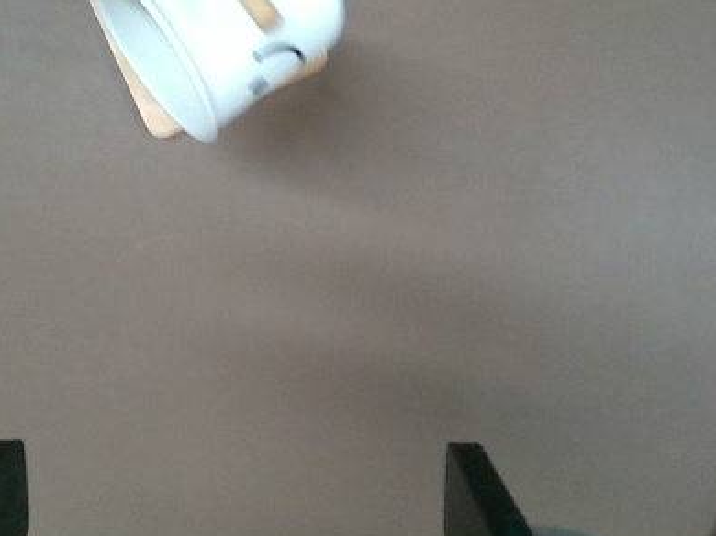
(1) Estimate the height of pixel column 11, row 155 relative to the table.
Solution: Its height is 0mm.
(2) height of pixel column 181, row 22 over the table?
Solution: It's 300mm up.
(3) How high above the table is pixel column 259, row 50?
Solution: Its height is 285mm.
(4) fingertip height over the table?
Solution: The drop is 438mm.
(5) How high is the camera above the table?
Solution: The camera is at 599mm.
